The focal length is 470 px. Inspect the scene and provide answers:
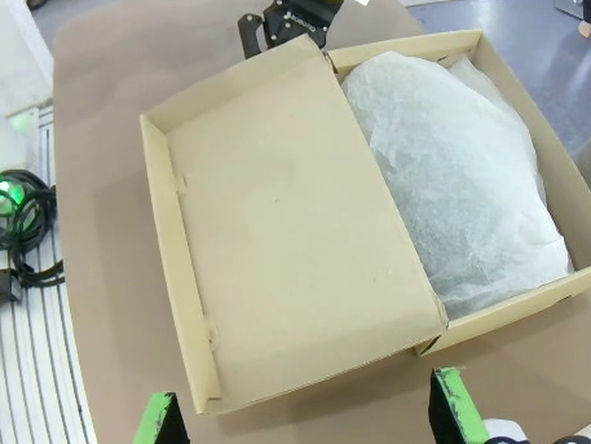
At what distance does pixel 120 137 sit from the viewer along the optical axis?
64.8 cm

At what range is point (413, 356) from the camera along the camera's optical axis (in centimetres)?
44.1

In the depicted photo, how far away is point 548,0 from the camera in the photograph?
1765 mm

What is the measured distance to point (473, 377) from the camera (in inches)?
17.13

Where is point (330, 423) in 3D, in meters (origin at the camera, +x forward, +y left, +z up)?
(0.424, -0.033, -0.194)

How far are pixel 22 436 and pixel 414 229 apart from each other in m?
0.602

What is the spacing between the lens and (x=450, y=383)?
4.54 inches

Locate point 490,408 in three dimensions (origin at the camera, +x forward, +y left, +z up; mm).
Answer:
(418, -195, -185)

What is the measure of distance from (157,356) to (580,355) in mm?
452

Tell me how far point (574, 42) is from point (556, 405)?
1795 millimetres

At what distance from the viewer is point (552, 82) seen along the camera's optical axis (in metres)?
1.556

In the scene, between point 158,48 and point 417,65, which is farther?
point 158,48

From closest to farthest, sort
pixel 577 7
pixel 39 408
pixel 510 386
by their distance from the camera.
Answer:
pixel 510 386 < pixel 39 408 < pixel 577 7

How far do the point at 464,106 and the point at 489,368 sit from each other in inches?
10.20

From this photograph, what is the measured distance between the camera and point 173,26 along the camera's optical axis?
0.749 meters

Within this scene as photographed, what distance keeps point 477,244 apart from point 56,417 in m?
0.586

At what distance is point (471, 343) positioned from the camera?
452mm

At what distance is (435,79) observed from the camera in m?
0.445

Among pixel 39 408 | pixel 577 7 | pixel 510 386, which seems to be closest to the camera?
pixel 510 386

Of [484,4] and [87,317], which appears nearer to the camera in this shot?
[87,317]

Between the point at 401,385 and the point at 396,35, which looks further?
the point at 396,35

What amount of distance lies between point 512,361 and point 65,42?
92.2 centimetres

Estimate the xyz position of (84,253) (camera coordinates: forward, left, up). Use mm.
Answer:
(569, 272, -39)
